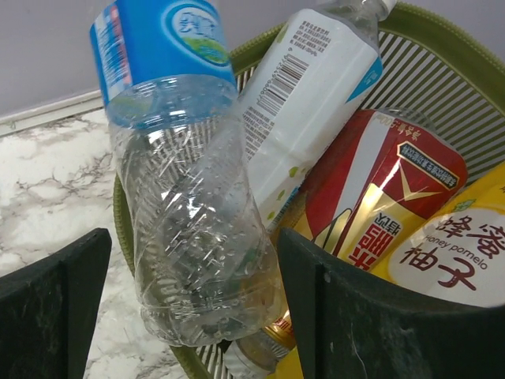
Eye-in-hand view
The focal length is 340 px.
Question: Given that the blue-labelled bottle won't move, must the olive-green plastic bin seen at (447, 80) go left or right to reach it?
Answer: Left.

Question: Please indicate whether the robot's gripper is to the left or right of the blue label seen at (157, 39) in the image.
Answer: Right.

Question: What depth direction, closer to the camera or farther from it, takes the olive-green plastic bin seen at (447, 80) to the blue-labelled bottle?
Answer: Closer.

